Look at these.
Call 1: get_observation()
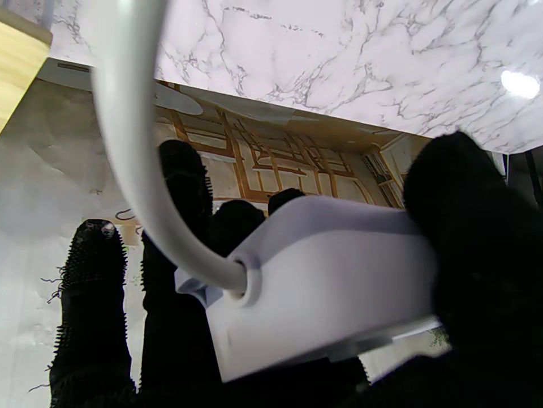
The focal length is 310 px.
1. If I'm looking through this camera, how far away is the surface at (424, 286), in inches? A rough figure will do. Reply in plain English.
I'd estimate 3 inches.
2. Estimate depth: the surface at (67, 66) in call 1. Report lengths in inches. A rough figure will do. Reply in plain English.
It's roughly 25 inches from the lens.
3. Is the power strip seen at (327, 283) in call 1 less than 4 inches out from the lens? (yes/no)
Yes.
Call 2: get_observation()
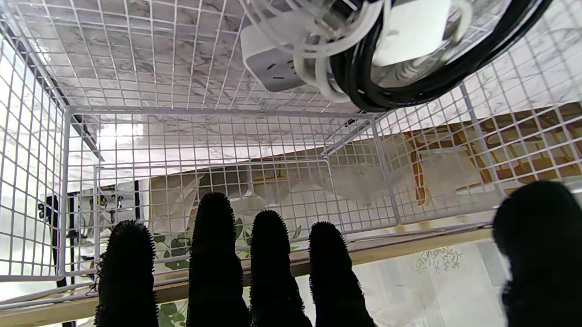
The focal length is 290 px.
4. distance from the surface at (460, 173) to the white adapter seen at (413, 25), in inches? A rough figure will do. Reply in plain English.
It's about 27 inches.
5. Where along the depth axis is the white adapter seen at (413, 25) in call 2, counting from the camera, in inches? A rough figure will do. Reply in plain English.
The white adapter seen at (413, 25) in call 2 sits about 6 inches away.
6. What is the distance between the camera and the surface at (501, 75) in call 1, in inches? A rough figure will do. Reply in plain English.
Estimated at 18 inches.
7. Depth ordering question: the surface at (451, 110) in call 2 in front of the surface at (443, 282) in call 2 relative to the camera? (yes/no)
Yes.
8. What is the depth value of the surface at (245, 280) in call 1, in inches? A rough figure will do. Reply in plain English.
3 inches.
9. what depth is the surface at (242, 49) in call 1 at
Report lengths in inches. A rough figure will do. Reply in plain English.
It's 15 inches away.
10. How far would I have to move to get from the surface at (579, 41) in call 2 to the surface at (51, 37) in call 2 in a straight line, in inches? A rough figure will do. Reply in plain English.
Just about 20 inches.
